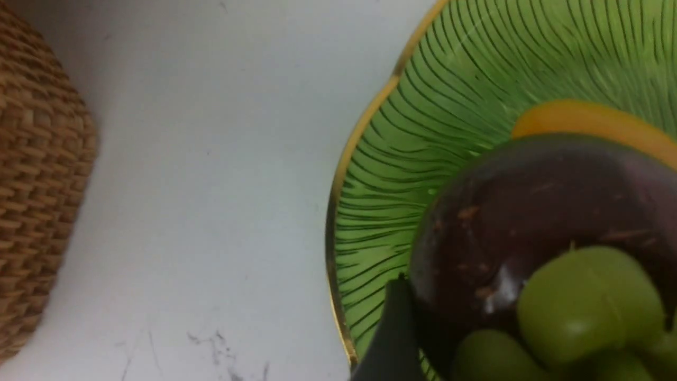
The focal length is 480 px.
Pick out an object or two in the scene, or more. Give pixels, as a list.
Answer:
- mangosteen (528,211)

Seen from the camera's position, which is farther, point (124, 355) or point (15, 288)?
point (124, 355)

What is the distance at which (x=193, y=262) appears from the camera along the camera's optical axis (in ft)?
0.627

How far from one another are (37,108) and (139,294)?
7.7cm

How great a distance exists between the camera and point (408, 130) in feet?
0.579

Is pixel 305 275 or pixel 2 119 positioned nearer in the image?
pixel 2 119

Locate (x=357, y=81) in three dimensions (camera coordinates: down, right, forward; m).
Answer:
(-0.051, 0.004, 0.206)

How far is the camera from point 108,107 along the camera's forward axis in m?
0.201

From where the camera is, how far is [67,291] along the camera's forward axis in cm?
18.7

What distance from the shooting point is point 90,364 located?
0.601ft

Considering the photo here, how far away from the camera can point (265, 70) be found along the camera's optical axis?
0.677 ft

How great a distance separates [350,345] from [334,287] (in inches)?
0.74

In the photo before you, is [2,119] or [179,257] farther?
[179,257]

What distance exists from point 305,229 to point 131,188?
7.3 centimetres

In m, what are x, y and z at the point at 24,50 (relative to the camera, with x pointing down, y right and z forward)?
(-0.052, -0.112, 0.166)

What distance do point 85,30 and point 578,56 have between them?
205 millimetres

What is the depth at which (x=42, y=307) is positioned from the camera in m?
0.181

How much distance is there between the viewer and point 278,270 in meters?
0.192
